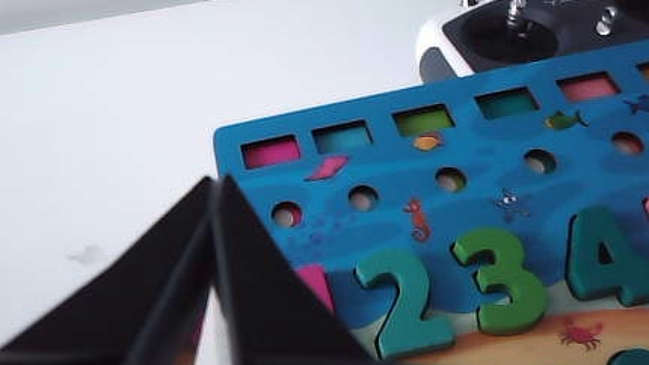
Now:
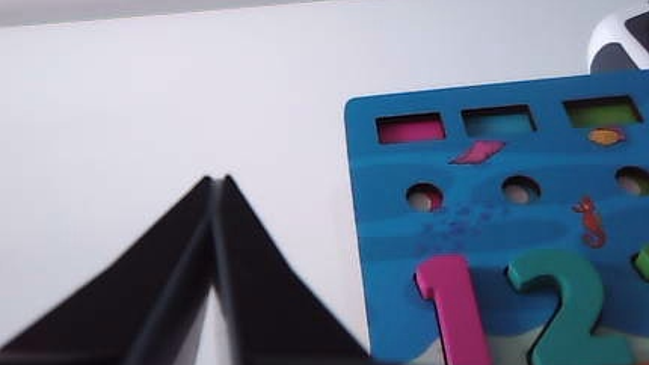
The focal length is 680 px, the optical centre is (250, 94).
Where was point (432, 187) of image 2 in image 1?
[292, 204]
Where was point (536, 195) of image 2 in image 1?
[376, 201]
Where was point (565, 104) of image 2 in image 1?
[393, 116]
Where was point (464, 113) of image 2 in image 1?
[314, 133]
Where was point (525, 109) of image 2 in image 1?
[363, 123]
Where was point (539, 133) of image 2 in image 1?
[375, 145]
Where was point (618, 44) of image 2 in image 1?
[437, 48]
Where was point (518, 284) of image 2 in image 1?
[364, 282]
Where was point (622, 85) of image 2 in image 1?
[438, 94]
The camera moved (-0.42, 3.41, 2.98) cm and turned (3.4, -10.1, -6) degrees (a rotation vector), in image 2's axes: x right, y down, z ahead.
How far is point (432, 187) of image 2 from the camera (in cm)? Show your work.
Match in image 1: (292, 204)
Lens distortion: small
Without the rotation = (292, 204) rotated by (-3.4, 10.1, 6) degrees = (401, 260)
Disparity in y = 260 − 187 = 73 px
Pixels from centre = 260 − 94 = 166 px
Depth = (focal length × move down − pixels from centre × move ahead) ÷ disparity = (680 × 3.41 − 166 × 2.98) ÷ 73 = (2318.8 − 494.68) ÷ 73 = 1824.12 ÷ 73 = 25.0 cm
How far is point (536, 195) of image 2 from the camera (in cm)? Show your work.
Match in image 1: (376, 201)
Lens distortion: small
Without the rotation = (376, 201) rotated by (-3.4, 10.1, 6) degrees = (493, 269)
Disparity in y = 269 − 195 = 74 px
Pixels from centre = 269 − 94 = 175 px
Depth = (focal length × move down − pixels from centre × move ahead) ÷ disparity = (680 × 3.41 − 175 × 2.98) ÷ 74 = (2318.8 − 521.5) ÷ 74 = 1797.3 ÷ 74 = 24.3 cm
